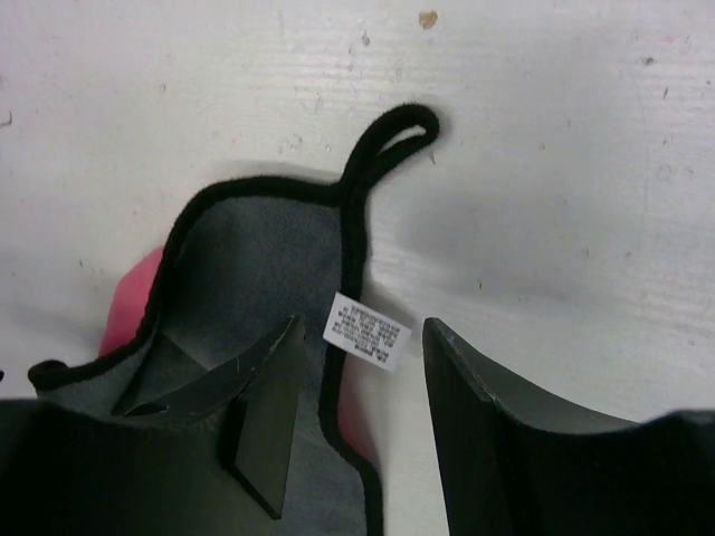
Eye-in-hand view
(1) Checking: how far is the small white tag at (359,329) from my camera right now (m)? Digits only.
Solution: 0.194
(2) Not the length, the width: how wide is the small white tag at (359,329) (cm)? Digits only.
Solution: 2.0
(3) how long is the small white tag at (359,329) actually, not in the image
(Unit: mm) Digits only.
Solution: 35
